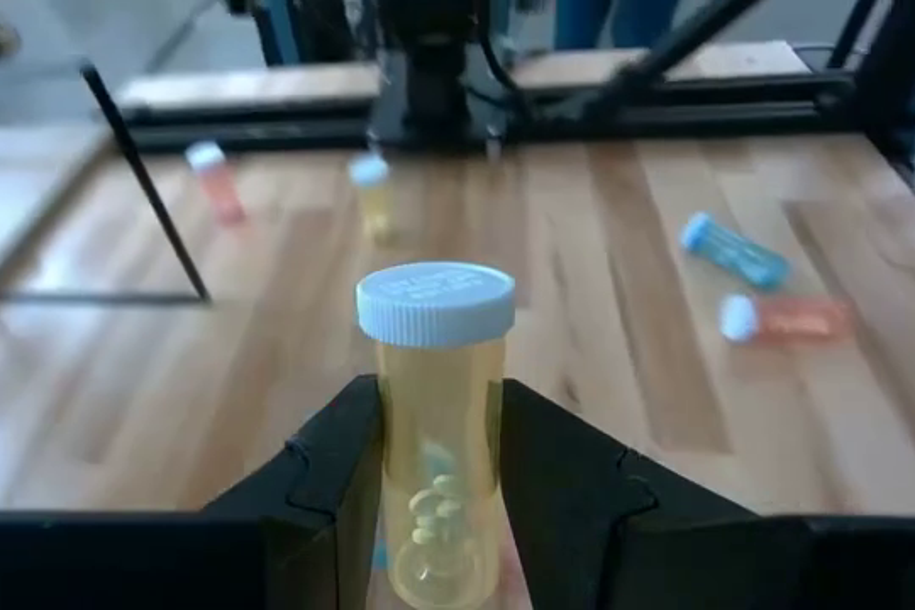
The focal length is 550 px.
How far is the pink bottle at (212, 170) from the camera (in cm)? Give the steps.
Actual size ≈ 7.1 cm
Endpoints: (198, 142), (237, 221)
Size in pixels = √((237 − 198)² + (221 − 142)²) = 88 px
Distance = focal length × actual size ÷ size in pixels = 550 × 7.1 ÷ 88 = 44.4 cm
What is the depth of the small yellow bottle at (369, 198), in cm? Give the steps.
Actual size ≈ 6.5 cm
Endpoints: (368, 155), (371, 238)
Size in pixels = √((371 − 368)² + (238 − 155)²) = 83 px
Distance = focal length × actual size ÷ size in pixels = 550 × 6.5 ÷ 83 = 43.1 cm
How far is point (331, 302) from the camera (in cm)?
39.6
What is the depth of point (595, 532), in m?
0.065
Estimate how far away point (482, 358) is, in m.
0.092
